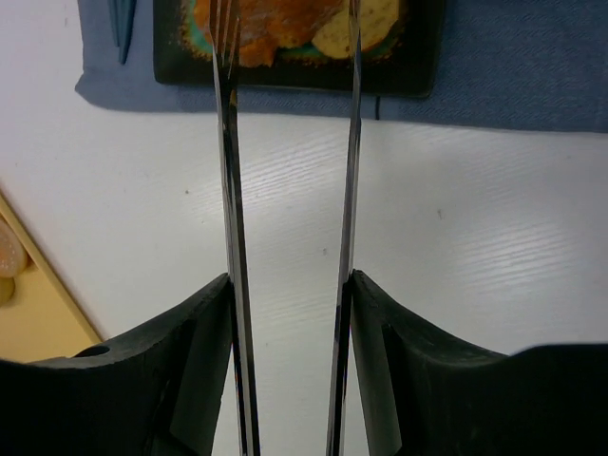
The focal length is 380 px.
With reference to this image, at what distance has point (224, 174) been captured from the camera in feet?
1.017

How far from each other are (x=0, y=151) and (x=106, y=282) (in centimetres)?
18.0

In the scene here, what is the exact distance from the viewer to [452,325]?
0.277m

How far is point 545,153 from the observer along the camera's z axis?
0.776 feet

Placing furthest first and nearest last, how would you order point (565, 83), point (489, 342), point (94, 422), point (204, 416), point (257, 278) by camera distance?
point (257, 278) > point (489, 342) > point (565, 83) > point (204, 416) > point (94, 422)

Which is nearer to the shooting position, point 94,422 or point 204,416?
point 94,422

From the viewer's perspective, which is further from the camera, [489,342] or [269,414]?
[269,414]

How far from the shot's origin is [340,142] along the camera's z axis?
27.7cm

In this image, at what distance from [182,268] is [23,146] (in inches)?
8.43

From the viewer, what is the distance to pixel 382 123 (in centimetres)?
26.5

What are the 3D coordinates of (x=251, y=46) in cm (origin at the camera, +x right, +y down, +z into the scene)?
(-3.8, -12.8, 25.9)

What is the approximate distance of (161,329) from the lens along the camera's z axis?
0.294 feet

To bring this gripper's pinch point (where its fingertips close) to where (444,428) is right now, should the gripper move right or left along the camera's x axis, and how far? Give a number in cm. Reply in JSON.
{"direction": "right", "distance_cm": 2.6}

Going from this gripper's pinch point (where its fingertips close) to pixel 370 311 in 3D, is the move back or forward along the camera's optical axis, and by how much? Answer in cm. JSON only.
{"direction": "back", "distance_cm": 4.7}

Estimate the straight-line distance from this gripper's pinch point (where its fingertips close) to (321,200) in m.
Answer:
0.149

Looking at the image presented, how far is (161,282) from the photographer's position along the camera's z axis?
1.171 feet

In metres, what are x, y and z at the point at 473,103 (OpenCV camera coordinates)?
(0.105, -0.080, 0.234)

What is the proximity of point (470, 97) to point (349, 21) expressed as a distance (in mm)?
91

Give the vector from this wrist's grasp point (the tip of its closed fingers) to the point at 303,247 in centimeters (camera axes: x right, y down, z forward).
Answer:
(0.3, -0.6, 15.5)

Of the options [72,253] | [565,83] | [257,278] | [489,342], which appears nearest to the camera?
[565,83]

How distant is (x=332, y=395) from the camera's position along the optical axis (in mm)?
320

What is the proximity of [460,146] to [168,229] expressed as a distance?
0.253 meters

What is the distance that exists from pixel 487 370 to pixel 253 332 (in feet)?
1.025

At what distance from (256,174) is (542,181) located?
203 millimetres

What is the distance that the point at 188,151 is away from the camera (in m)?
0.320

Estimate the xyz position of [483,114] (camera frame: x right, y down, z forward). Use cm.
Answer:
(11.1, -7.3, 23.4)

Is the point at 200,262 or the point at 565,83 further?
the point at 200,262
